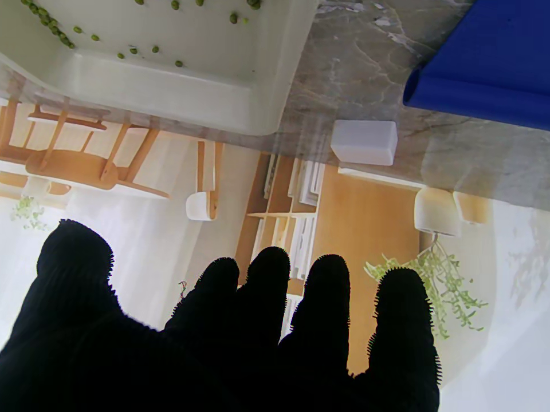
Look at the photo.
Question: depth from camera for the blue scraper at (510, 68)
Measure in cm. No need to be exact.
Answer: 20

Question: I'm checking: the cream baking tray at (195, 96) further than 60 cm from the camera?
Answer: No

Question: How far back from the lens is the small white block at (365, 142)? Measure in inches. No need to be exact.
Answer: 13

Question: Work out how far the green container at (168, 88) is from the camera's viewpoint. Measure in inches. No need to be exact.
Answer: 11

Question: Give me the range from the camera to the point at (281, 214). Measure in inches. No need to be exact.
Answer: 20

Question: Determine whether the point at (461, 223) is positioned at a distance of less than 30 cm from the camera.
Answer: No

